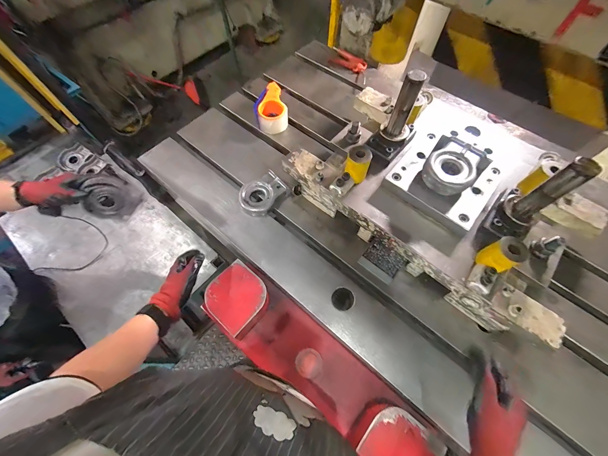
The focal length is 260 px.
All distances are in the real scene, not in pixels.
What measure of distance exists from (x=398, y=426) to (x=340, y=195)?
0.45 metres

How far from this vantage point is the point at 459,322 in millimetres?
542

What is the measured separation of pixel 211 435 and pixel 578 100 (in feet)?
1.59

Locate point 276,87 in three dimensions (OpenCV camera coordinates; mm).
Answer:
(-90, -451, 827)

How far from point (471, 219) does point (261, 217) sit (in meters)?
0.48

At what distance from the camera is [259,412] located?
261mm

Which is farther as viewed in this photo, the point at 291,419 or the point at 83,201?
the point at 83,201

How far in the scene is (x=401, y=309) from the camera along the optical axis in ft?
1.82

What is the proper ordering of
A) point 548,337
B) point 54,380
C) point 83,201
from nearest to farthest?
point 54,380 → point 548,337 → point 83,201

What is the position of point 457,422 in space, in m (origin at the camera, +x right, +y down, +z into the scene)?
(0.270, 0.341, 0.451)

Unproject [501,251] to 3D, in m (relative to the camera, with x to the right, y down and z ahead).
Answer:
(0.351, 0.041, 0.457)

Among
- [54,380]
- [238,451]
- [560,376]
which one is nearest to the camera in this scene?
[238,451]

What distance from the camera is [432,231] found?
0.54m

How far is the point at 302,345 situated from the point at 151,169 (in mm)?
646

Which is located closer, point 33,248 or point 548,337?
point 548,337

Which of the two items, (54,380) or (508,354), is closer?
(54,380)

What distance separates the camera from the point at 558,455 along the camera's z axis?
0.50m

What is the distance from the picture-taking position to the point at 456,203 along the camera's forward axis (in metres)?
0.54

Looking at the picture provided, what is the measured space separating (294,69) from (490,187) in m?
0.83

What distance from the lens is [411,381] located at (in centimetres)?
51.6

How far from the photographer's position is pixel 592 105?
26.9 cm

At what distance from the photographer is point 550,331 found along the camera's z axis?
18.34 inches

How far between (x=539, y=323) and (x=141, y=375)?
2.059 feet
